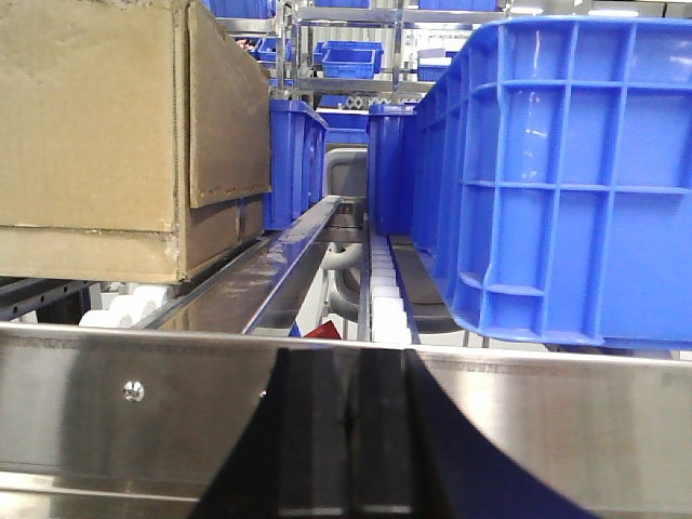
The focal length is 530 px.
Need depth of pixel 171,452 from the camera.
Looks like 23.0 centimetres.

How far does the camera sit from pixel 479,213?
30.9 centimetres from the camera.

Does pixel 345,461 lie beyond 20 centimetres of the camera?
No.

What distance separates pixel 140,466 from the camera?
The depth is 23.0 centimetres.

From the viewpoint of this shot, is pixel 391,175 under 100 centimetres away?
Yes.

